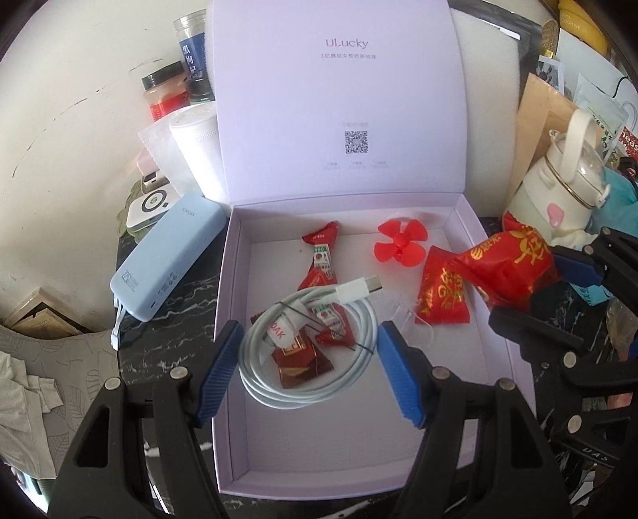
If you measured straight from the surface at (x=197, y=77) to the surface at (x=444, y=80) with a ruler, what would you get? The distance is about 237 millimetres.
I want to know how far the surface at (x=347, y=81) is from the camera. That's 159 millimetres.
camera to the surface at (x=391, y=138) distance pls It's roughly 181 millimetres from the lens.
